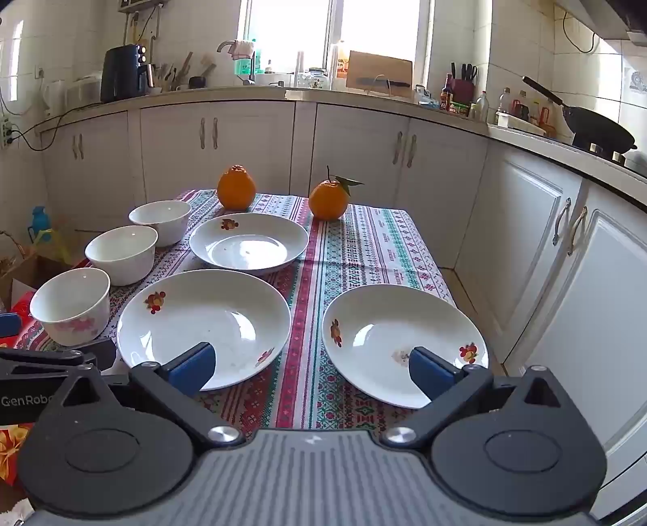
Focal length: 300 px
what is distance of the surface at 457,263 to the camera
136.7 cm

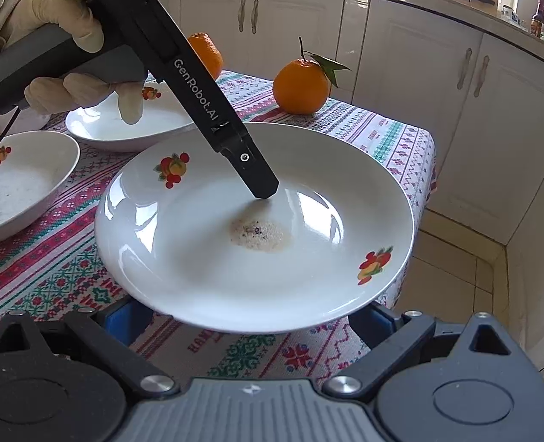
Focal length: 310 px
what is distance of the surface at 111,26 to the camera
12.8 cm

